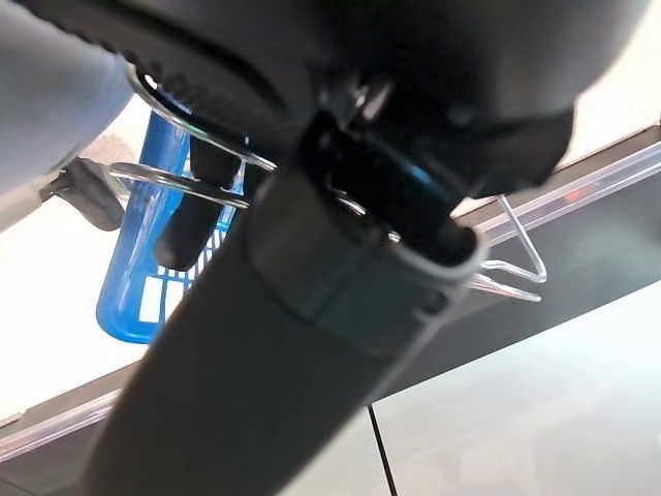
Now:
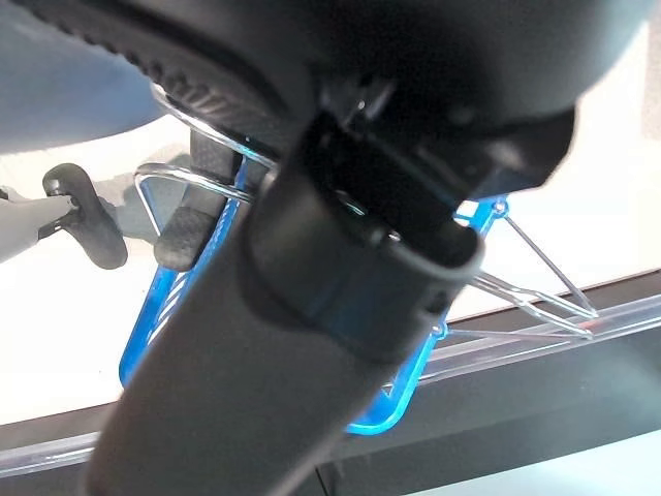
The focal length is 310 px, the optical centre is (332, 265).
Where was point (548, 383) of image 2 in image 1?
[544, 255]
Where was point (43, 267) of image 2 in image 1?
[49, 240]
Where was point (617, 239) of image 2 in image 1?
[598, 104]
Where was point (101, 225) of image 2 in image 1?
[92, 186]
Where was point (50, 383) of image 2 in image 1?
[88, 350]
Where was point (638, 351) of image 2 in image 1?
[627, 209]
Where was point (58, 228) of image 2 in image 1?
[52, 194]
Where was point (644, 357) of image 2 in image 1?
[633, 213]
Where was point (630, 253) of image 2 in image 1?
[613, 117]
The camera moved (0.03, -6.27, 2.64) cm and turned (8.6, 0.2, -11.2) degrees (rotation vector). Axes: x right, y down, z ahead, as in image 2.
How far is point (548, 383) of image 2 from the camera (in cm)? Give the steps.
Same point in image 1: (544, 255)
Lens distortion: small
With the camera's turn undone = (544, 255) rotated by (-8.6, -0.2, 11.2) degrees = (539, 343)
Parallax in y = 343 - 383 = -40 px
Pixels from centre = 343 - 265 = 78 px
Depth = (focal length * move down - pixels from centre * move ahead) / parallax = (310 * (-6.27) - 78 * 2.64) / (-40) = (-1943.7 - 205.92) / (-40) = -2149.62 / (-40) = 53.7 cm
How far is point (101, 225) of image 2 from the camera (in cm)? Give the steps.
Same point in image 1: (92, 186)
Lens distortion: small
With the camera's turn undone = (92, 186) rotated by (-8.6, -0.2, 11.2) degrees = (114, 190)
Parallax in y = 190 - 225 = -35 px
Pixels from centre = 190 - 265 = -75 px
Depth = (focal length * move down - pixels from centre * move ahead) / parallax = (310 * (-6.27) - (-75) * 2.64) / (-35) = (-1943.7 - (-198)) / (-35) = -1745.7 / (-35) = 49.9 cm
